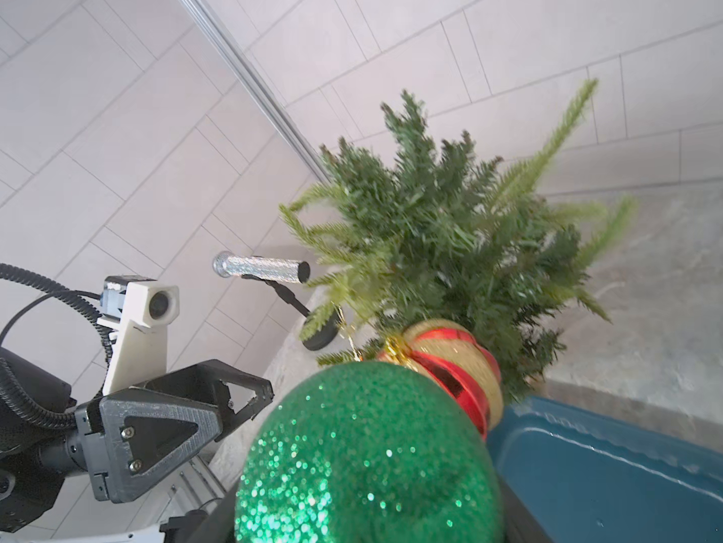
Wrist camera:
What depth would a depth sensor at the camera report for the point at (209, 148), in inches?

30.7 inches

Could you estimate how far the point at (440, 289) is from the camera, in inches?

10.8 inches

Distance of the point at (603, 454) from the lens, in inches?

14.6 inches

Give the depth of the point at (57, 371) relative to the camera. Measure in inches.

25.1 inches

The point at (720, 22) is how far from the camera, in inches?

14.8 inches

